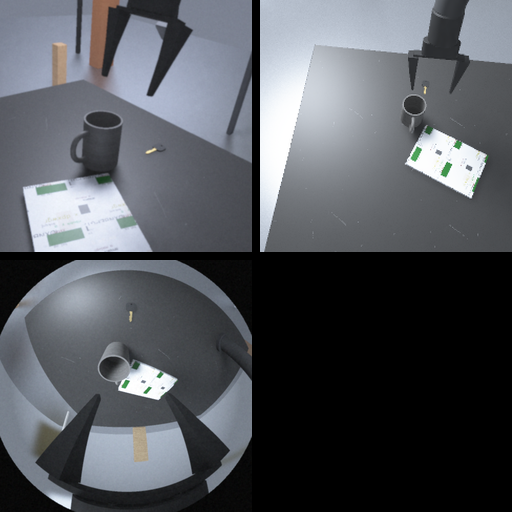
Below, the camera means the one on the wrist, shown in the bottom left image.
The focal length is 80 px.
delta to the mug at (114,364) (gripper frame) = 0.05 m to the left; 0.01 m up; 0.15 m forward
the book at (146,381) from gripper fingertips = 0.20 m
the key at (131,309) vertical alignment error from the gripper axis, hand camera = 0.16 m up
end effector to the key at (131,309) axial = 0.12 m
